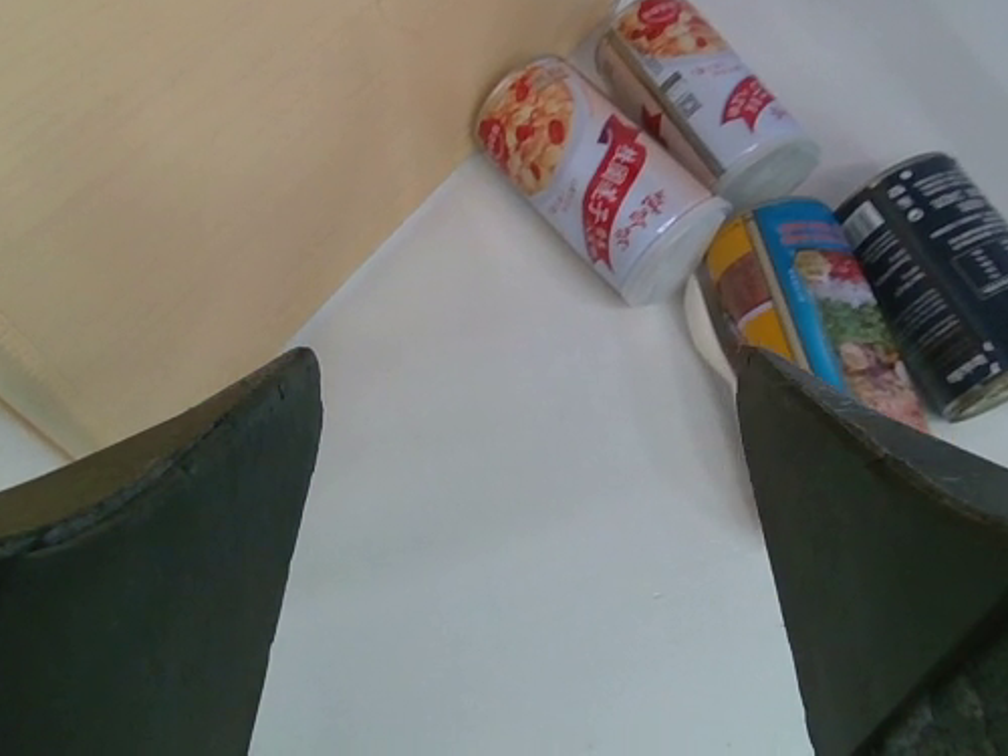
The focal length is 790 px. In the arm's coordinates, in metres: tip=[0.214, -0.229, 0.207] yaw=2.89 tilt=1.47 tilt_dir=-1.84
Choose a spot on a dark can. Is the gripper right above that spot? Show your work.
Dark can: at (986, 327)
Spot straight below the gripper: (473, 593)
Offset right in the image ≈ 0.209 m
Offset up in the image ≈ 0.094 m
Image right, in the arm's axes = (cos(yaw), sin(yaw)) = (cos(2.89), sin(2.89)) = (-0.969, 0.249)
Image up, in the arm's axes = (-sin(yaw), cos(yaw)) = (-0.249, -0.969)
Move = offset right × image right + offset up × image up = 0.209 × (-0.969, 0.249) + 0.094 × (-0.249, -0.969) = (-0.226, -0.039) m
Goal = tip + move = (0.214, -0.229) + (-0.226, -0.039) = (-0.012, -0.268) m
Length of the move = √((-0.226)² + (-0.039)²) = 0.229 m
Lined up (within 0.02 m)? 0.229 ≥ 0.02, so no
